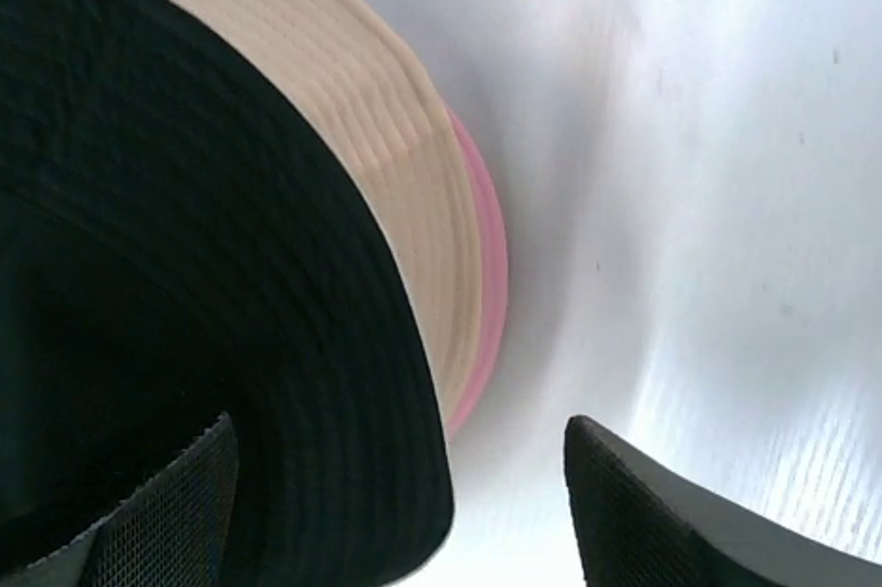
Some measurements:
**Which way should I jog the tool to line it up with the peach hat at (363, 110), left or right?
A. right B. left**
B.

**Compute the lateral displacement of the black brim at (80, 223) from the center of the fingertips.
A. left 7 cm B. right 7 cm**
A.

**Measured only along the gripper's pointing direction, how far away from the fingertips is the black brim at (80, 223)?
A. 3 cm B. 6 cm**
A.

